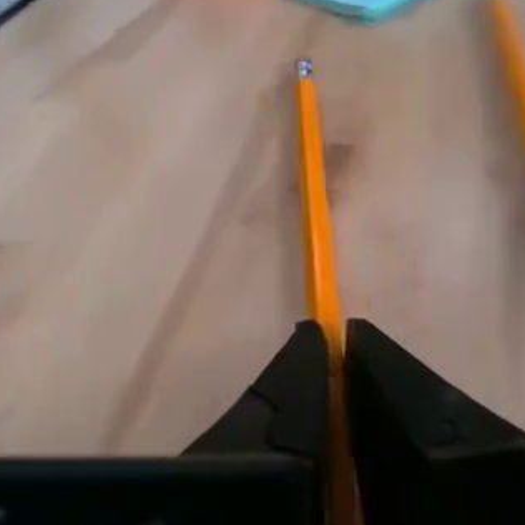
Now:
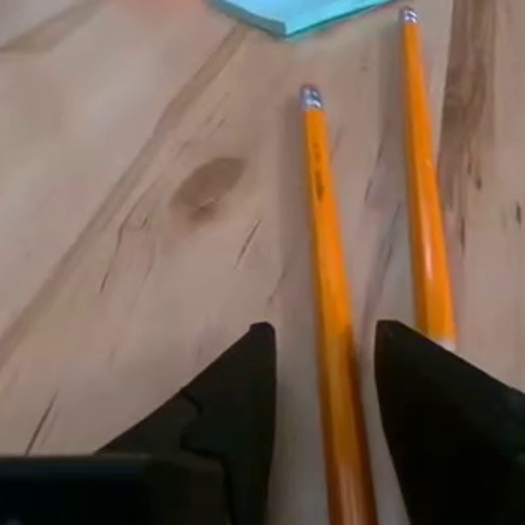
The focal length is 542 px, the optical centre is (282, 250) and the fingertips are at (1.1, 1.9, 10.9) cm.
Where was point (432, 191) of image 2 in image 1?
out of view
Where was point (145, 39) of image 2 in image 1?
[222, 38]
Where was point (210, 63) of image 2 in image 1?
[295, 55]
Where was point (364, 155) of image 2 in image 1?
[473, 134]
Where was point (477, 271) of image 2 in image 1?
out of view
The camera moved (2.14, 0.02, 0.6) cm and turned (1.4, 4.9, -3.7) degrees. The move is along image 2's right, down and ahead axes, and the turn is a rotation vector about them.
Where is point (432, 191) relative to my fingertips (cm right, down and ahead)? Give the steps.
Same point in image 1: out of view, so can't triangulate
Estimated depth ~ 14.2 cm
Right of the camera = (x - centre x) * depth / focal length = (432 - 282) * 14.2 / 542 = 3.9 cm
Down from the camera = (y - centre y) * depth / focal length = (191 - 250) * 14.2 / 542 = -1.5 cm
Offset = (right, down, depth) - fingertips = (3.9, -1.5, 14.2) - (1.1, 1.9, 10.9) = (2.8, -3.4, 3.3) cm
Would closing now pinch that exact spot? no
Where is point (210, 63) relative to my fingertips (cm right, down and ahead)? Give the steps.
Same point in image 1: (295, 55)
Lens distortion: small
Corrected for the turn = (295, 55) rotated by (-1.4, -4.9, 3.7) degrees = (261, 69)
Shift in x = 261 - 210 = 51 px
Pixels from centre = 261 - 282 = -21 px
Depth = (focal length * move right - pixels from centre * move ahead) / shift = (542 * 2.14 - (-21) * 0.6) / 51 = (1159.88 - (-12.6)) / 51 = 1172.48 / 51 = 23.0 cm
Right of the camera = (x - centre x) * depth / focal length = (210 - 282) * 23.0 / 542 = -3.1 cm
Down from the camera = (y - centre y) * depth / focal length = (63 - 250) * 23.0 / 542 = -7.9 cm
Offset = (right, down, depth) - fingertips = (-3.1, -7.9, 23.0) - (1.1, 1.9, 10.9) = (-4.2, -9.8, 12.1) cm
Would closing now pinch that exact spot? no
